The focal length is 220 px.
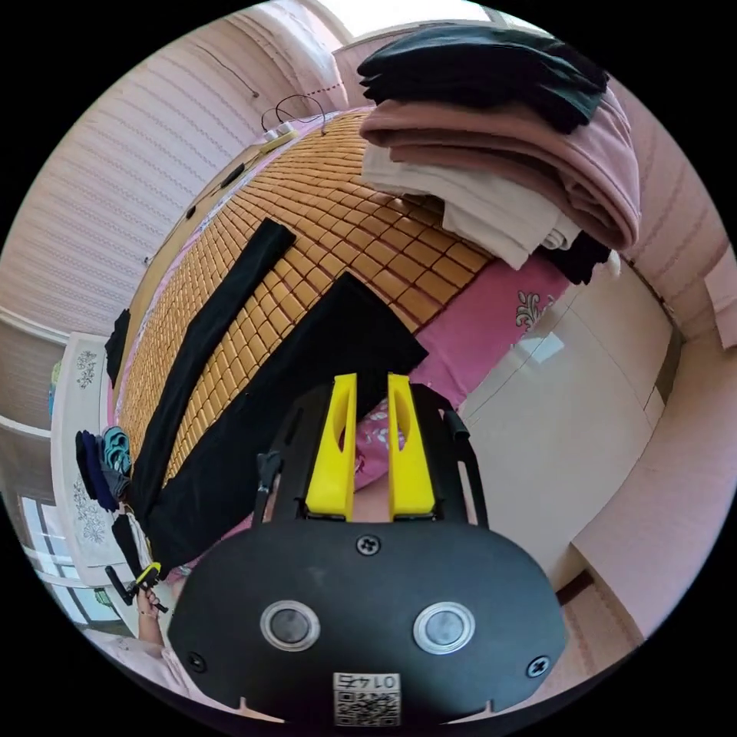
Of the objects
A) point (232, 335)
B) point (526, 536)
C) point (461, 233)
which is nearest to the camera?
point (461, 233)

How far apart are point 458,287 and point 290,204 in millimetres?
383

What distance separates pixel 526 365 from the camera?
2.042ft

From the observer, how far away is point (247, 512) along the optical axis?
25.2 centimetres

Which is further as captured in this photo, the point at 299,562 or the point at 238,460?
the point at 238,460

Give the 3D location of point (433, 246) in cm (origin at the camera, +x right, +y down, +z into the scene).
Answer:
(6.9, -14.3, 20.5)

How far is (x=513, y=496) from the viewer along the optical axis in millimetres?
561

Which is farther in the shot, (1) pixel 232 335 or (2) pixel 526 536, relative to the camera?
(2) pixel 526 536

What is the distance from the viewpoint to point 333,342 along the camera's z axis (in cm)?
22.8

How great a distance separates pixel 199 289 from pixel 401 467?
0.60 metres

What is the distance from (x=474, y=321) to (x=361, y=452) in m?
0.18

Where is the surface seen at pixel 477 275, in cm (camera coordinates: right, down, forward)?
(10.7, -10.1, 18.5)

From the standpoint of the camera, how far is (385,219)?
236 mm

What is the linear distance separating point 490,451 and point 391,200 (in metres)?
0.72

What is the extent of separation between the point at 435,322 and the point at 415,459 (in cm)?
15.5

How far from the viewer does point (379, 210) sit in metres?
0.24

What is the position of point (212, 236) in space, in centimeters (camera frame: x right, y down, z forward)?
(-49.2, -43.9, 47.8)

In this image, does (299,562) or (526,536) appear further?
(526,536)

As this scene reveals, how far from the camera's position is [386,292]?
21.8cm

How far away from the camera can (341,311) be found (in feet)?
0.75

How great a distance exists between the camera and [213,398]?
0.30m

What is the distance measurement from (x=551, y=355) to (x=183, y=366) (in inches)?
41.04

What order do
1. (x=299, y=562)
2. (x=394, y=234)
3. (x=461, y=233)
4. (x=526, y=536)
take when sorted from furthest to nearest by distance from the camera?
(x=526, y=536), (x=394, y=234), (x=461, y=233), (x=299, y=562)
